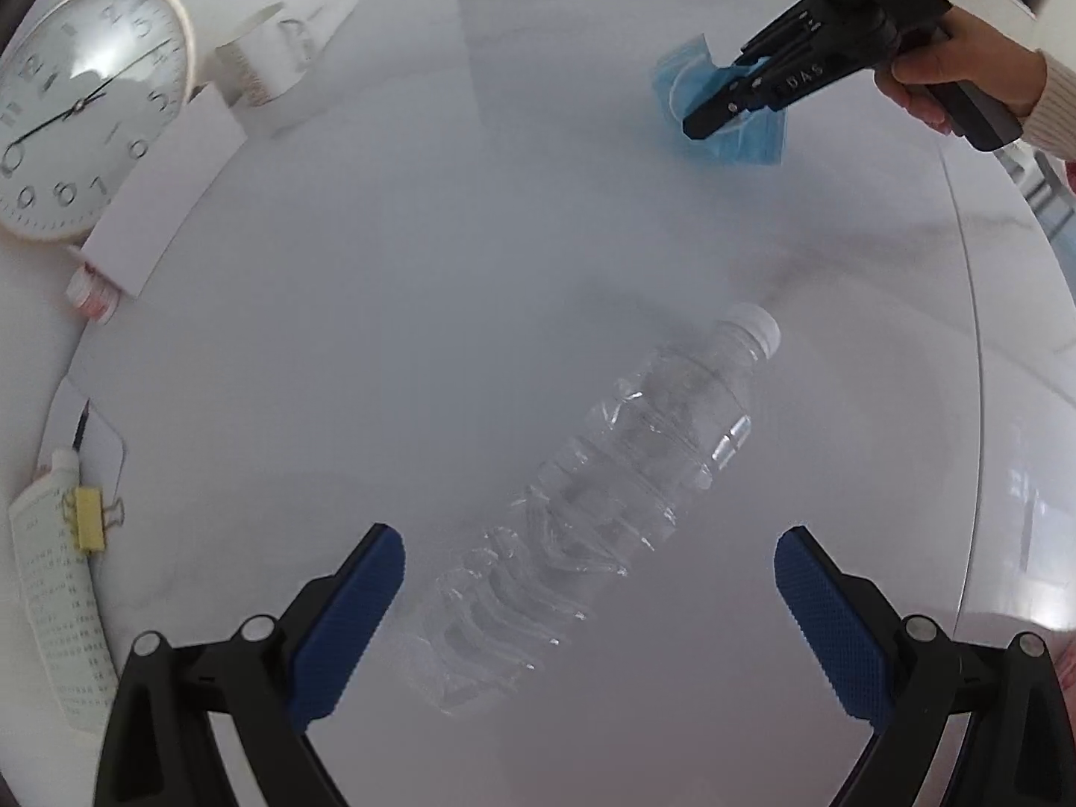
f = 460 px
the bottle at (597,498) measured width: 6.6cm
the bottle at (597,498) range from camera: 22.2cm
